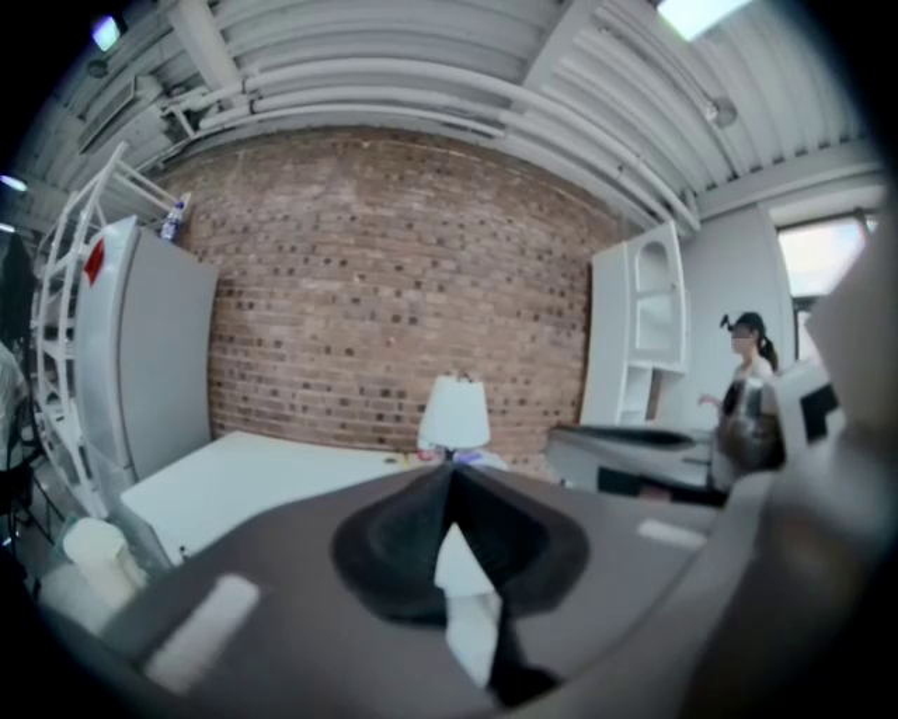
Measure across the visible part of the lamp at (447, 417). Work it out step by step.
True size ≈ 18.7 cm
Edge pixels: (423, 417), (487, 417)
Apparent size = 487 − 423 = 64 px
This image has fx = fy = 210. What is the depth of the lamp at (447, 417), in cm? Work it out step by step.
Distance from the camera = focal length × true size / apparent size = 210 × 18.7 / 64 = 61.4 cm
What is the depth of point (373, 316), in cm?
92.4
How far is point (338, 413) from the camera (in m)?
0.907
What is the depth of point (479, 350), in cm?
103.4
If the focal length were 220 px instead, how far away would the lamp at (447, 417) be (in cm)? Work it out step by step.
Distance from the camera = focal length × true size / apparent size = 220 × 18.7 / 64 = 64.3 cm
